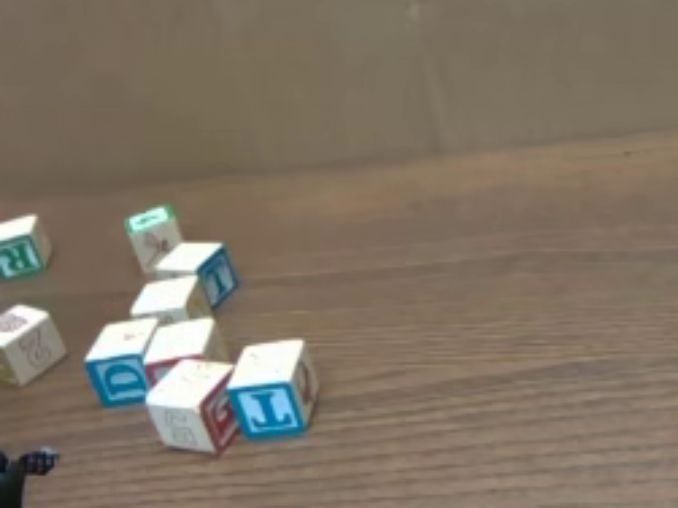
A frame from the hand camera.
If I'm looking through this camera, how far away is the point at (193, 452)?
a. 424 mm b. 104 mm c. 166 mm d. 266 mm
a.
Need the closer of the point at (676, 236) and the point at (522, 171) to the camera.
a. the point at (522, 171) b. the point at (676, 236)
b.
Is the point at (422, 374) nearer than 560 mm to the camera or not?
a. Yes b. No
a.
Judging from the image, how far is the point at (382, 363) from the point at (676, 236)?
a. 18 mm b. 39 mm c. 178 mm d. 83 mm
c.
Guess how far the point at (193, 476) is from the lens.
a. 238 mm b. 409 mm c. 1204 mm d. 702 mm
b.
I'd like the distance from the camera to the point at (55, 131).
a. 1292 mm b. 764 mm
b.
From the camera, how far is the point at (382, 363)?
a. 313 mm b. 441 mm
b.
